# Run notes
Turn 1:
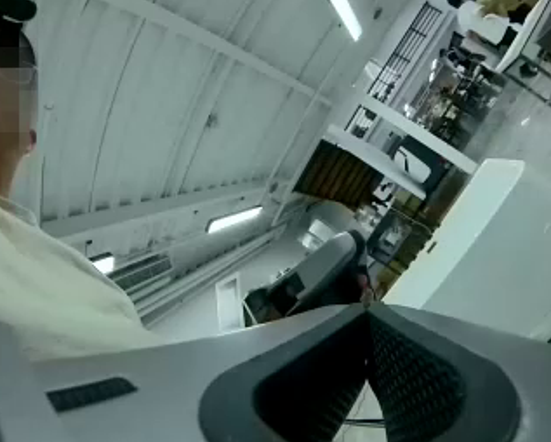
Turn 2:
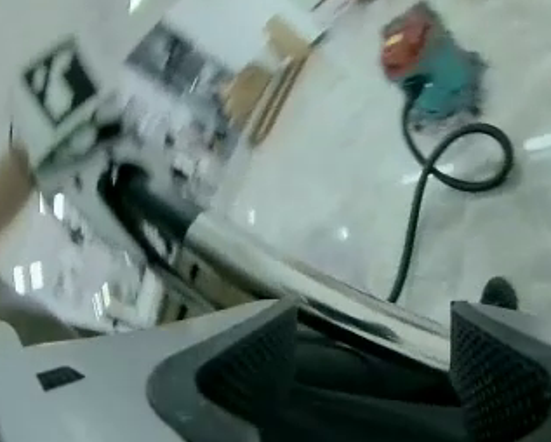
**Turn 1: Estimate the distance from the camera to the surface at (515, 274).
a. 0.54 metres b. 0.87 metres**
b

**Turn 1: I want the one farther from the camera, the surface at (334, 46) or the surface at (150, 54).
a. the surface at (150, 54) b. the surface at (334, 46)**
b

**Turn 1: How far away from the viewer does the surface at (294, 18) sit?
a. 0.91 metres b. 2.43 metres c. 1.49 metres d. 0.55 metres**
b

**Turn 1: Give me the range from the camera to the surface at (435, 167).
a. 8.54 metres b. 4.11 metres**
b

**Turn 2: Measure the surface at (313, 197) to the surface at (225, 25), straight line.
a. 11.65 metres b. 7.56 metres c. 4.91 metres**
c

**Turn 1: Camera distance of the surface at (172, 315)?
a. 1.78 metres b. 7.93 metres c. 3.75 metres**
c

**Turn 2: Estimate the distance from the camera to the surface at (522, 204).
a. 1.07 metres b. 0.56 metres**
b

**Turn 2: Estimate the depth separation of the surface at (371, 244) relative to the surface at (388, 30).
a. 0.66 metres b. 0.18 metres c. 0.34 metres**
c

